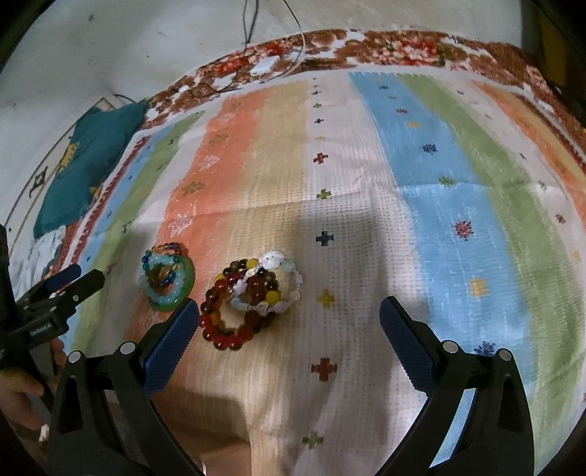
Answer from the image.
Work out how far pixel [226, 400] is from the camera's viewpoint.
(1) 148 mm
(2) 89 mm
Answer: 1
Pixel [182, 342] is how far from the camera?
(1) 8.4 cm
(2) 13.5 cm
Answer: 1
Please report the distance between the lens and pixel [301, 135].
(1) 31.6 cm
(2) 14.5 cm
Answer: 1
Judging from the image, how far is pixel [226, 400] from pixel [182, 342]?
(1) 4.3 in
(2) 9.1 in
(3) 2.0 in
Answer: 1
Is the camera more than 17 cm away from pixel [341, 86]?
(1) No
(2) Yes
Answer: 2
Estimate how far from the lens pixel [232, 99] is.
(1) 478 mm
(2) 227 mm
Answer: 1
